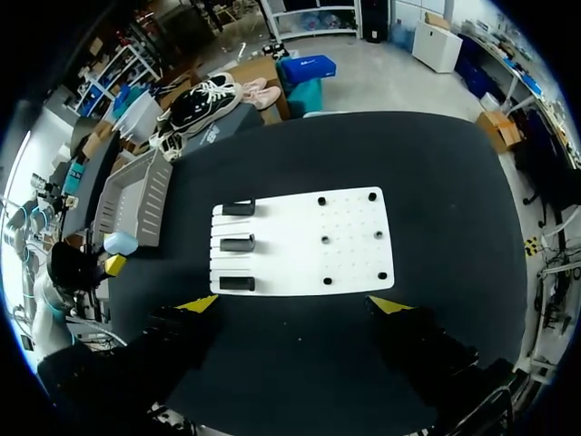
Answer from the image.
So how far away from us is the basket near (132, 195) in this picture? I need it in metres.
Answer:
From the viewpoint of this photo, the basket near (132, 195) is 0.444 metres away.
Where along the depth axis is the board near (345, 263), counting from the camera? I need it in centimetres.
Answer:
The board near (345, 263) is at a depth of 26.8 centimetres.
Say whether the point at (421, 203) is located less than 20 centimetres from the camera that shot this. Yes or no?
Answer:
No
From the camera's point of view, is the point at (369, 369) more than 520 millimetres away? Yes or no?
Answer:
No
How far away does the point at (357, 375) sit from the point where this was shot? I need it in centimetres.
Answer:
The range from the camera to the point at (357, 375) is 22.7 centimetres.
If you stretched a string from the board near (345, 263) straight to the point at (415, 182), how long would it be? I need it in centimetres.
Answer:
The direct distance between the board near (345, 263) and the point at (415, 182) works out to 19.1 centimetres.
